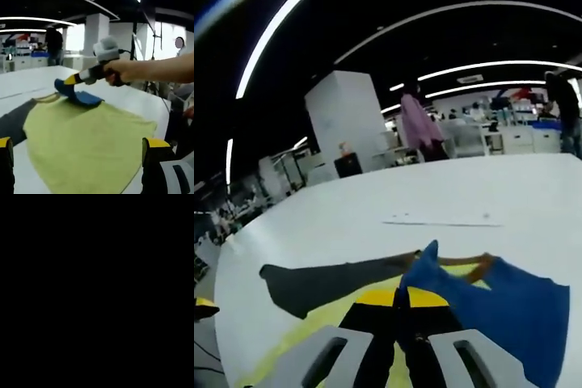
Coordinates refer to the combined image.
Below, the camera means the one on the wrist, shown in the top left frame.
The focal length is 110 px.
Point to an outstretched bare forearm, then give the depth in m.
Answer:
[167,66], 0.230 m

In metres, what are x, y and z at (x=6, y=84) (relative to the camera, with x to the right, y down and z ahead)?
(-0.545, -0.069, 0.506)

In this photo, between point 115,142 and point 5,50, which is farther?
point 5,50

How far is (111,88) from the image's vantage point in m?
0.671

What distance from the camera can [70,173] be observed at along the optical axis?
171 mm

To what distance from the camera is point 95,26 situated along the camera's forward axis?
3.865 metres

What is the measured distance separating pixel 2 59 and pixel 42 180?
7.482 ft

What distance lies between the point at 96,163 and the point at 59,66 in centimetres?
113.6

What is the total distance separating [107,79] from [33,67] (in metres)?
2.333

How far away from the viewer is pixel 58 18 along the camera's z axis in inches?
167.62

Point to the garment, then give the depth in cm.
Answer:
[83,142], 25.7 cm

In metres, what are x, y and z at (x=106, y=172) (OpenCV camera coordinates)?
(0.026, 0.150, 0.186)

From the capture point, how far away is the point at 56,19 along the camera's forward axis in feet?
14.089

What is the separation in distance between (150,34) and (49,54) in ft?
13.153

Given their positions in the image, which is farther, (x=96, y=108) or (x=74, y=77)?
(x=96, y=108)

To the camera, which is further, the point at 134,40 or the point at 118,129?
the point at 134,40

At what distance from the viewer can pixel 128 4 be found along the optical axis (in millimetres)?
2904

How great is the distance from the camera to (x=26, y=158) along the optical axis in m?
0.173

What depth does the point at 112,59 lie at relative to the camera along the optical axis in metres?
0.294
